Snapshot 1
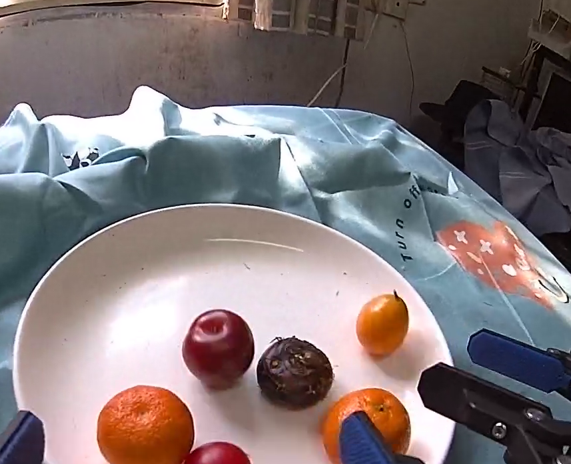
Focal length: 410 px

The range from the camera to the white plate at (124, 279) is 26 centimetres.
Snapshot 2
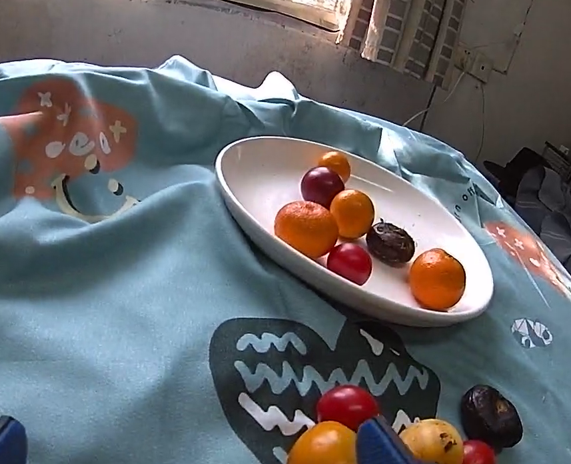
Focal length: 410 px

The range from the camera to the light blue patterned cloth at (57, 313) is 18 centimetres.
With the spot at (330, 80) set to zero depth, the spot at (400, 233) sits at -82 centimetres.
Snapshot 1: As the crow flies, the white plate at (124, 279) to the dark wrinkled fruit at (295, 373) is 13 centimetres.
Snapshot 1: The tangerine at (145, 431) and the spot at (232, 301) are 13 centimetres apart.
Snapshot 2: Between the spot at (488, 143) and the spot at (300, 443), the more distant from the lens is the spot at (488, 143).
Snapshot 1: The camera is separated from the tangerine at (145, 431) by 15 centimetres.
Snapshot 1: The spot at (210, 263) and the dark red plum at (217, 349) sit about 11 centimetres from each other.
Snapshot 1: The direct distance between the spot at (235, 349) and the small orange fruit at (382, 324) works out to 10 centimetres.
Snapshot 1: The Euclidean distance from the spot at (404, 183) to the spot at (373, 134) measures 17 centimetres.
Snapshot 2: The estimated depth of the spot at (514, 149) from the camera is 139 centimetres.
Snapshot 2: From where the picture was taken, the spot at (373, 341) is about 23 centimetres away.
